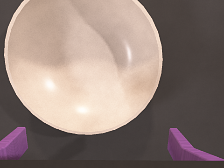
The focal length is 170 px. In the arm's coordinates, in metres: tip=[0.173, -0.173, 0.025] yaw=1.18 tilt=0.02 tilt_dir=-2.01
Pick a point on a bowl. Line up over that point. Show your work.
Bowl: at (83, 62)
Spot straight below the gripper: (103, 106)
Gap right in the picture ≈ -0.024 m
Gap up in the picture ≈ 0.048 m
Picture right, in the arm's axes = (cos(yaw), sin(yaw)) = (cos(1.18), sin(1.18)) = (0.381, 0.925)
Picture up, in the arm's axes = (-sin(yaw), cos(yaw)) = (-0.925, 0.381)
Move = gap right · picture right + gap up · picture up = -0.024 · (0.381, 0.925) + 0.048 · (-0.925, 0.381) = (-0.054, -0.004) m
Target = tip + move = (0.173, -0.173) + (-0.054, -0.004) = (0.119, -0.177) m
Length of the move = √((-0.054)² + (-0.004)²) = 0.054 m
Lined up already (within 0.02 m)? 0.054 ≥ 0.02, so no
